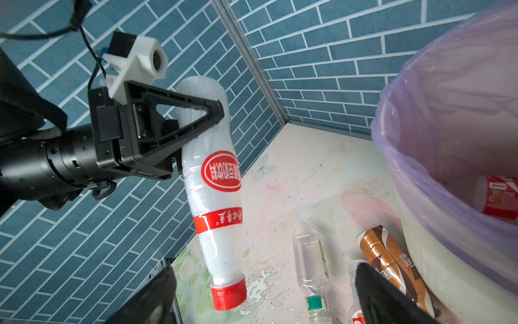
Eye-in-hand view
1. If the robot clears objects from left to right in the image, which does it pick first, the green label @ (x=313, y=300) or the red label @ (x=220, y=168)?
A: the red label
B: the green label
A
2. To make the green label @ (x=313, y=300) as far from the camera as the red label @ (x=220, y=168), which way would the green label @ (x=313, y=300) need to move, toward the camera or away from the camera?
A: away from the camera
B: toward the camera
B
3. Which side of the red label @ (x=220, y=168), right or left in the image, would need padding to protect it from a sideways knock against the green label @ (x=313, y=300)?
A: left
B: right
B
